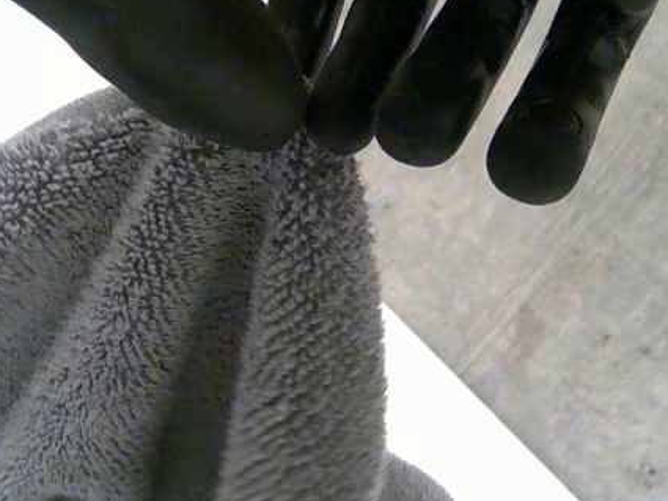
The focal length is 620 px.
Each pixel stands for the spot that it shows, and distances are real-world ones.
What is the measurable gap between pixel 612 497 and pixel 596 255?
0.250m

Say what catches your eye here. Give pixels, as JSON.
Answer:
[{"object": "towel", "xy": [154, 319]}]

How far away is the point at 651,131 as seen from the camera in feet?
2.094

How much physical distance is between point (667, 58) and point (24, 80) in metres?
0.749

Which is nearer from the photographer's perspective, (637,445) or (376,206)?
(637,445)

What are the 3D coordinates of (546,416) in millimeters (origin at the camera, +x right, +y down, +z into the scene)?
(235, 183, 697)

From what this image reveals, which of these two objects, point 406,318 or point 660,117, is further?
point 406,318

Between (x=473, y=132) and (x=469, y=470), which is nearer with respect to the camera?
(x=469, y=470)

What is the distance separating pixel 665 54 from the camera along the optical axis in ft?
2.071

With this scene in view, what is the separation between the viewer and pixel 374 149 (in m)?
0.844

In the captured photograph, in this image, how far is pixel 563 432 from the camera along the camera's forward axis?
685 millimetres

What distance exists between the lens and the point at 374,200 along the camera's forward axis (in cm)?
83.9

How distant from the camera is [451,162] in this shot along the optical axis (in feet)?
2.539

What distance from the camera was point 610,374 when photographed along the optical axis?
65.8 cm

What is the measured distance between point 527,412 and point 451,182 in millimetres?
283

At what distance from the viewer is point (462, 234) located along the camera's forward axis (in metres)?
0.762

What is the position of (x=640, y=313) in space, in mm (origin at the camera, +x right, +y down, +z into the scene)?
(317, 65, 642)

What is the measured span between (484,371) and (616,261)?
0.198 m
